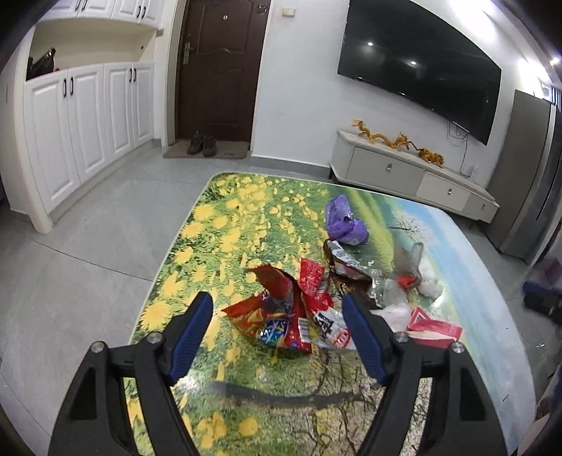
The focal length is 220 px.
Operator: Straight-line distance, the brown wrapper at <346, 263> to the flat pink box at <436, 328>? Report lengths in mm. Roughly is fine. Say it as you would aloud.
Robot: One hundred twenty-four millimetres
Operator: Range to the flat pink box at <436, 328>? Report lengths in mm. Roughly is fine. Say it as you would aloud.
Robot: One hundred sixty-three millimetres
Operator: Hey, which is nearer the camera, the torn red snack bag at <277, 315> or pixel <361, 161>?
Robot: The torn red snack bag at <277, 315>
